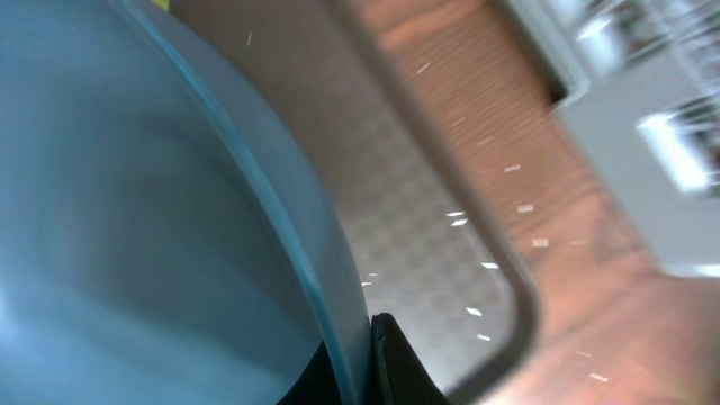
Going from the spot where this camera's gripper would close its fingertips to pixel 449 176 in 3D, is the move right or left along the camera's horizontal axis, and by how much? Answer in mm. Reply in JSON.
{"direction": "right", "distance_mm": 63}

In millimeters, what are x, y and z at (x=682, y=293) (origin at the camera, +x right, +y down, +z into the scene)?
(247, 70, 280)

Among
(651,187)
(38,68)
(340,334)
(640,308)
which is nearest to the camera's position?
(340,334)

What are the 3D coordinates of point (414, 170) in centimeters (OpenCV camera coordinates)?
(3.7, -2.3, 25.9)

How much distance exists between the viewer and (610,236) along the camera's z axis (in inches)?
10.90

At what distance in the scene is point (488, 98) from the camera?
10.87 inches

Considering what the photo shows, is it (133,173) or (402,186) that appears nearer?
(133,173)

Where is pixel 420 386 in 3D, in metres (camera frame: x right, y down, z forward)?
(0.010, 0.031, 0.061)

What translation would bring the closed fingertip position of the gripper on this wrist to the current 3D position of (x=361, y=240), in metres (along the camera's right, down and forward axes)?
(0.000, -0.008, 0.152)

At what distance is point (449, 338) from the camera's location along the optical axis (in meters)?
0.25

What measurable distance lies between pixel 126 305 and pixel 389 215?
0.524 feet

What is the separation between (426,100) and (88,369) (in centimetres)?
24.5

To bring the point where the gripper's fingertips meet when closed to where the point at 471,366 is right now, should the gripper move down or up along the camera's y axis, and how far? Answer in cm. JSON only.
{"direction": "down", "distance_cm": 7.8}

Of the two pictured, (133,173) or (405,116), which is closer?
(133,173)

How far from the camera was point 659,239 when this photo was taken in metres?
0.27

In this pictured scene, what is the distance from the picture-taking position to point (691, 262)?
0.850 feet

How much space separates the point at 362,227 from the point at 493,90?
0.15m

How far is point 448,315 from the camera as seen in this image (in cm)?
25.0

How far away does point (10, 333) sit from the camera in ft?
0.48

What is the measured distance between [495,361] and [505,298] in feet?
0.14

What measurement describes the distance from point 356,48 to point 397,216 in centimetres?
12.5

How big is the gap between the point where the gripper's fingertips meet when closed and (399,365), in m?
0.03

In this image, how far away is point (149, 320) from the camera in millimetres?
140

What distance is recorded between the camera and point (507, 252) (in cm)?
26.2

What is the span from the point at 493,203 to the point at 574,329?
10.9 cm

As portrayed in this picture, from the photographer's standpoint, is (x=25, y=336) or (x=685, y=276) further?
(x=685, y=276)

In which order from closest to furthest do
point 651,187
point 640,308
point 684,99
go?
point 684,99 < point 651,187 < point 640,308
